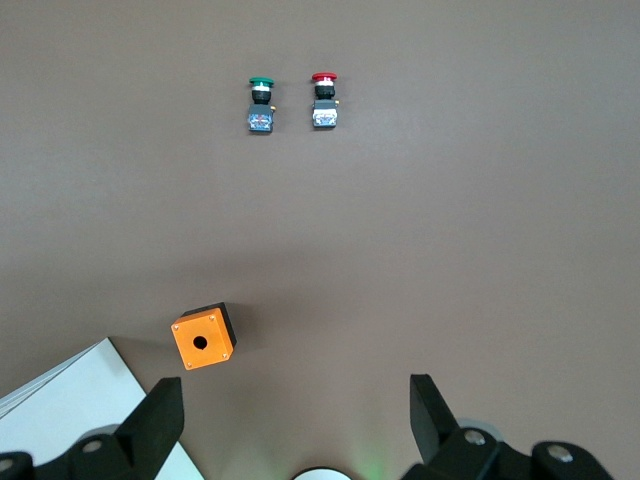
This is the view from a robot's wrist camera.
range to pixel column 196, row 320 = 597 mm
range to pixel column 209, row 385 = 683 mm
distance between pixel column 517, row 38 and pixel column 196, row 320 = 664 mm
